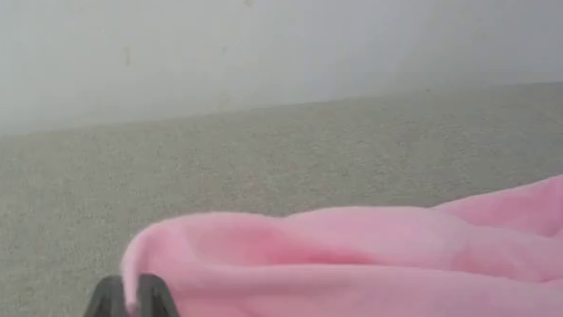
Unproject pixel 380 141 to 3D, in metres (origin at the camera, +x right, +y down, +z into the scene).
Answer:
(0.077, -0.012, 0.424)

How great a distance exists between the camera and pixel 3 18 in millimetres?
429

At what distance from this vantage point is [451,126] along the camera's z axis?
46.3 cm

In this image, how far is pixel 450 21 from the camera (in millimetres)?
649

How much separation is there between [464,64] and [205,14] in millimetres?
354

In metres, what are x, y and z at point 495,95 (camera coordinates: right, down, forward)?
(0.202, -0.057, 0.544)

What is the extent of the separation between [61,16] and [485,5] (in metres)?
0.482

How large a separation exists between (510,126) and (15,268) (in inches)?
16.99

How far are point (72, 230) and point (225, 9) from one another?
322 mm

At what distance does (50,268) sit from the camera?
246 mm

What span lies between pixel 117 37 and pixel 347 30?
260 millimetres

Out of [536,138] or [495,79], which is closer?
[536,138]

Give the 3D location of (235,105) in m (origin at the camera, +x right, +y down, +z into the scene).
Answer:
(-0.056, -0.063, 0.599)

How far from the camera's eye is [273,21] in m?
0.553

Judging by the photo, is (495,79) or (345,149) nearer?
(345,149)

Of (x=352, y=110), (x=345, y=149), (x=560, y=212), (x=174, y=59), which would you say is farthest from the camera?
(x=174, y=59)

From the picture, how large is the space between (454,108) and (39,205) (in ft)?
1.257

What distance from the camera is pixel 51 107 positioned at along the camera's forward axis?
1.638 feet

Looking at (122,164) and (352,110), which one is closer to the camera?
(122,164)

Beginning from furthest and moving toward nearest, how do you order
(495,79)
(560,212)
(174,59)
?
1. (495,79)
2. (174,59)
3. (560,212)

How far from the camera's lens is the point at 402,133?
0.441 metres

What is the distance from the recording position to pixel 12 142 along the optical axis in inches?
13.75

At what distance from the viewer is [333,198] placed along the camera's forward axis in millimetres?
343
